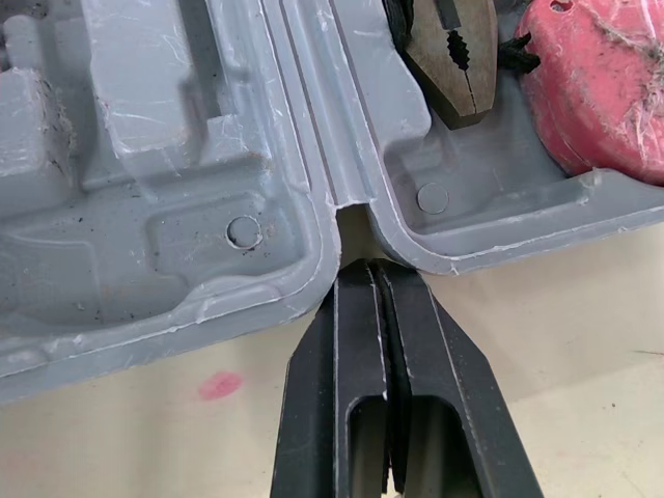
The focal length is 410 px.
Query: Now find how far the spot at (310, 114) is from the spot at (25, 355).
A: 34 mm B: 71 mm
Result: B
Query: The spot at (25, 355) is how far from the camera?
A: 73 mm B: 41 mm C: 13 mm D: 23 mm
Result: A
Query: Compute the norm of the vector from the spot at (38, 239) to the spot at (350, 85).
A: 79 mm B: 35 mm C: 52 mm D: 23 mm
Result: A
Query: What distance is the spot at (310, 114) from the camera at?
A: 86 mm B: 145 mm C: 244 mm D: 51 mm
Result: A
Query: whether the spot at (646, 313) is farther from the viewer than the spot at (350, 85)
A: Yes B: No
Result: A
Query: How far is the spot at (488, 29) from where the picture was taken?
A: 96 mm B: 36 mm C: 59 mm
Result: A
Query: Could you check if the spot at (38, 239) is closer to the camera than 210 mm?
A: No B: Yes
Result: B
